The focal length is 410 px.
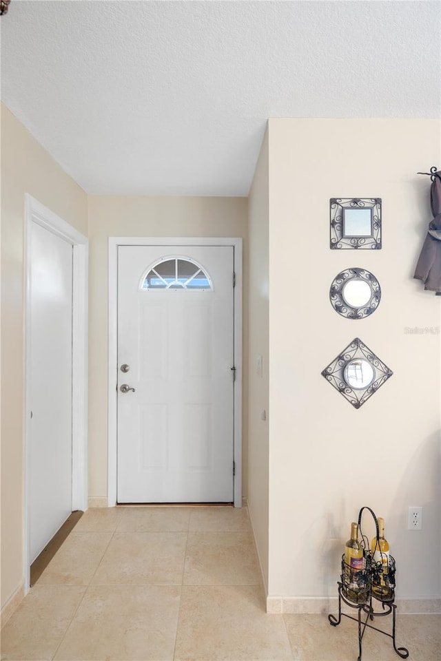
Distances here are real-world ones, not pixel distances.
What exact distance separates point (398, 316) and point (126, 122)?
1.67 meters

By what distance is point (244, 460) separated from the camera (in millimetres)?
3176

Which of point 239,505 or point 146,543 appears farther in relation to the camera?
point 239,505

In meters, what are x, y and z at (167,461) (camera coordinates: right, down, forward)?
(-0.41, 1.02, 3.19)

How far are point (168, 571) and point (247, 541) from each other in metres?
0.58

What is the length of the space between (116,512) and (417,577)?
2.05 metres

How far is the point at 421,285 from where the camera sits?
202cm

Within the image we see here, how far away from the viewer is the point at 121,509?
3.13m

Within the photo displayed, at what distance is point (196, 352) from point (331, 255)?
59.1 inches

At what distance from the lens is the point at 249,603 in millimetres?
2053

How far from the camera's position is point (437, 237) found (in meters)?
1.94

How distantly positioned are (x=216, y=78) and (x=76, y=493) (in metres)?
2.86

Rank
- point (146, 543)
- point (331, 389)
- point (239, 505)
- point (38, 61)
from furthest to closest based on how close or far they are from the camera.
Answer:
point (239, 505)
point (146, 543)
point (331, 389)
point (38, 61)

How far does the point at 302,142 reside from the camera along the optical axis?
2.01 m

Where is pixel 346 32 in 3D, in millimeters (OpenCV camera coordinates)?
(443, -1046, 1433)

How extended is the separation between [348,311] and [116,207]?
81.4 inches

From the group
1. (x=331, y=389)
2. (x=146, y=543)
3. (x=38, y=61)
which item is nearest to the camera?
(x=38, y=61)

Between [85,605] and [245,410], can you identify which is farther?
[245,410]

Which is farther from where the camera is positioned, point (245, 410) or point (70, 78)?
point (245, 410)

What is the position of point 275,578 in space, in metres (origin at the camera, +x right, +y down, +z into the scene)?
(0.27, 1.21, 1.99)

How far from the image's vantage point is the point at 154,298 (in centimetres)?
321

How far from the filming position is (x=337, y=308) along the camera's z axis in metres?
2.01

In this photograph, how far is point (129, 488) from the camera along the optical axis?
126 inches
